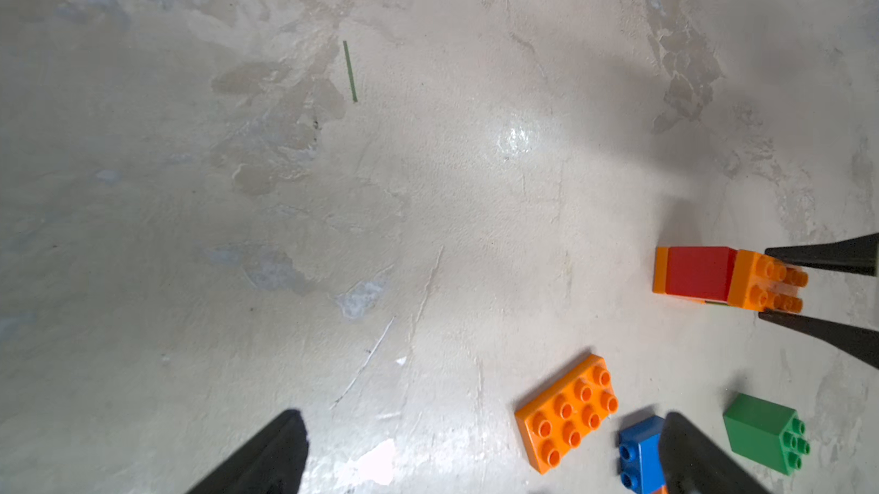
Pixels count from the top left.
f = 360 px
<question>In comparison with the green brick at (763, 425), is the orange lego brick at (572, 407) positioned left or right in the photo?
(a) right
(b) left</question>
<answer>b</answer>
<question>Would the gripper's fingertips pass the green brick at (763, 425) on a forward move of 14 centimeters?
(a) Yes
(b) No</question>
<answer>a</answer>
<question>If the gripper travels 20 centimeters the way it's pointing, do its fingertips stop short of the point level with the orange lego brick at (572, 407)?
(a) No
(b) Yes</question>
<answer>a</answer>
